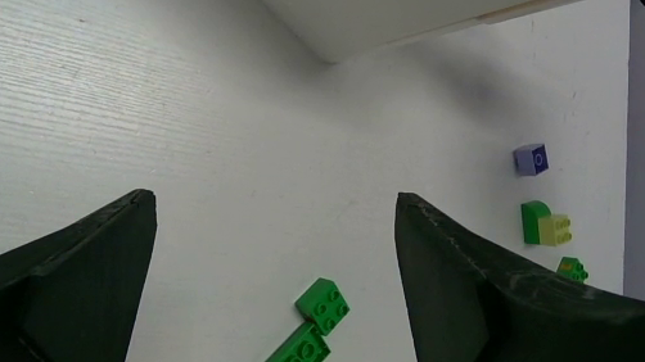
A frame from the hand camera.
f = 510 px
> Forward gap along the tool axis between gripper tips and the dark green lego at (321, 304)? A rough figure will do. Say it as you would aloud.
Seventy-four millimetres.
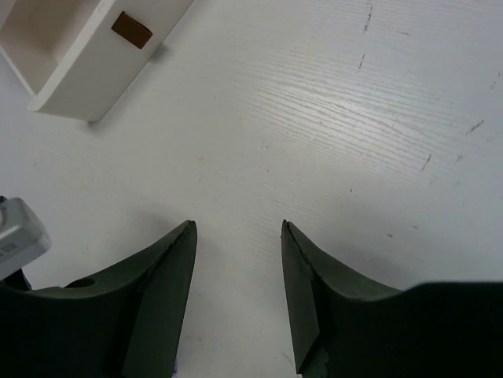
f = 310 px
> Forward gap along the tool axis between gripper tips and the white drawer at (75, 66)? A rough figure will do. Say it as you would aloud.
Two hundred one millimetres.
